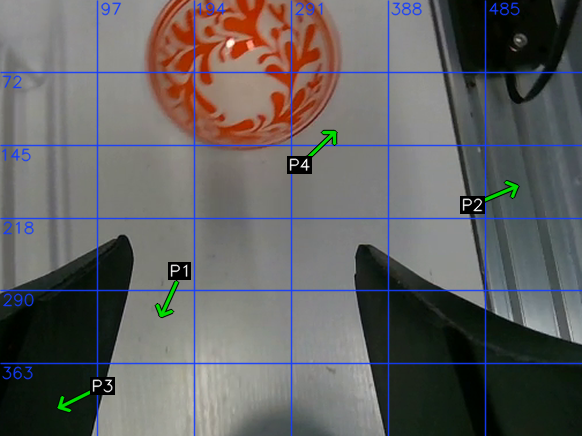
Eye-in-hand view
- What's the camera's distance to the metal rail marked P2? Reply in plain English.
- Measured from the camera, the metal rail marked P2 is 32.3 cm away.
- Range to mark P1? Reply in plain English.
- Mark P1 sits 29.9 cm from the camera.
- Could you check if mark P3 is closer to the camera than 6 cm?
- No.
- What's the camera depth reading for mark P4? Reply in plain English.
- Measured from the camera, mark P4 is 32.1 cm away.
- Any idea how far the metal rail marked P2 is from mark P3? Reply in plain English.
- The direct distance between the metal rail marked P2 and mark P3 works out to 31.4 cm.
